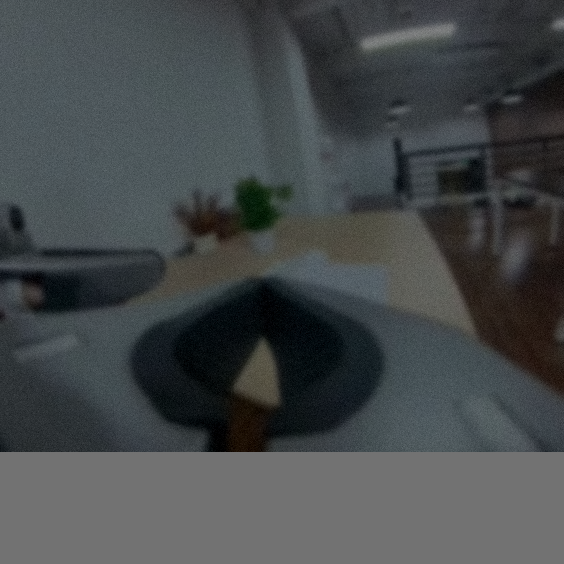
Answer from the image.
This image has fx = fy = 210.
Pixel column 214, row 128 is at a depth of 106 centimetres.
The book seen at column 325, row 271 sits 59 centimetres from the camera.
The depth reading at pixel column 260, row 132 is 152 centimetres.
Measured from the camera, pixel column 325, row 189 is 236 centimetres away.
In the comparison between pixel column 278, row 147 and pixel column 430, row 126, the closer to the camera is pixel column 278, row 147.
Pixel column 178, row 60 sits 77 centimetres from the camera.
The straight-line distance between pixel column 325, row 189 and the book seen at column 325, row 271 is 189 centimetres.
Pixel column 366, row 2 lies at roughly 152 centimetres from the camera.
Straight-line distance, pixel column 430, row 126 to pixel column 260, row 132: 539 centimetres.
